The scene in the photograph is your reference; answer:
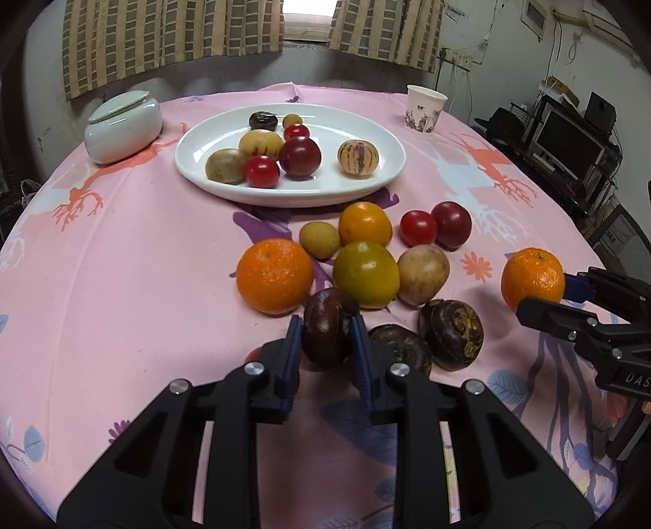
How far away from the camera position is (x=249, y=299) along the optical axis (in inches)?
5.23

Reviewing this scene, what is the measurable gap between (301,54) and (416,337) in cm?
104.1

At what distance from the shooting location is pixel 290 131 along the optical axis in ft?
0.871

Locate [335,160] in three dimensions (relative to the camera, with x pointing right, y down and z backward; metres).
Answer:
(0.011, -0.111, -0.269)

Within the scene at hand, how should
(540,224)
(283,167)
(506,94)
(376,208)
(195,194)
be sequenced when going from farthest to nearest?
(506,94) → (540,224) → (283,167) → (195,194) → (376,208)

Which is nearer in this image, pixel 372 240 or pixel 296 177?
pixel 372 240

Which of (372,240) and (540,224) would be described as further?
(540,224)

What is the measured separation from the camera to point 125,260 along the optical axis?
0.494ft

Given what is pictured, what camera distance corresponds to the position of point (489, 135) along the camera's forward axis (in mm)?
996

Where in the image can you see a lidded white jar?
[121, 125]

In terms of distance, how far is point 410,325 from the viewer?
154 mm

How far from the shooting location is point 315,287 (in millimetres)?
158

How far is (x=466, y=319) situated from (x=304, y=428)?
0.366 ft

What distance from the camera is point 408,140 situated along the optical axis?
352 mm

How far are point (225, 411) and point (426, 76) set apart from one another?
1.309 metres

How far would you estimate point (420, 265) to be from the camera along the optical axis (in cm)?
14.4

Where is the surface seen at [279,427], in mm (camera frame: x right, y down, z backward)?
(-24, 86, -105)

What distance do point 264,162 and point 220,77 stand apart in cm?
87.4
